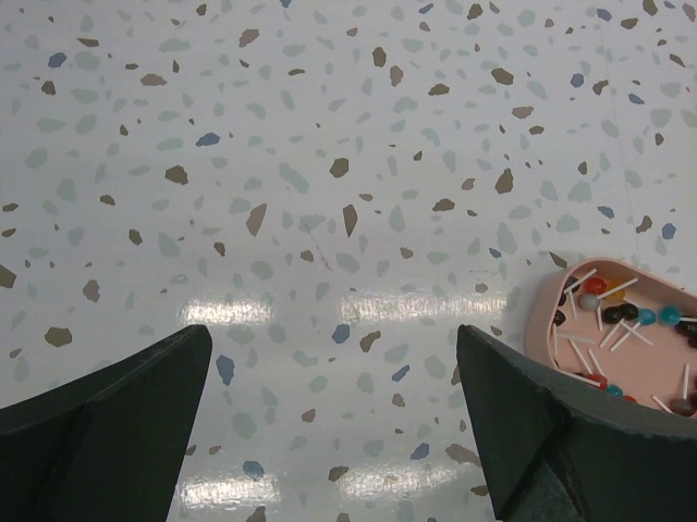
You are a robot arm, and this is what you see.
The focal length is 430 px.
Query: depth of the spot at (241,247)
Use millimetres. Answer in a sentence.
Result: It's about 330 mm away.
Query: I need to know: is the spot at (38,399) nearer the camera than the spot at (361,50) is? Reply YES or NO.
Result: YES
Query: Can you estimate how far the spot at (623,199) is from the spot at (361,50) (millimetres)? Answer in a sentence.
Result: They're about 264 mm apart.
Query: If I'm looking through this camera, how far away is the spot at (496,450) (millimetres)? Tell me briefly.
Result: Approximately 109 mm.
